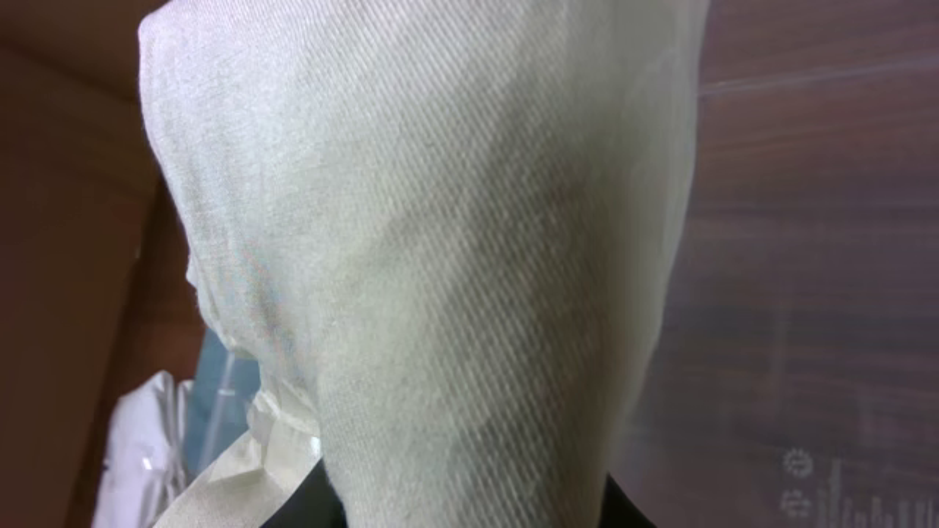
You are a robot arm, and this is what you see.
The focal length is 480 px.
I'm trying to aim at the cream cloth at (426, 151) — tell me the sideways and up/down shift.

0.5 cm to the left and 5.8 cm up.

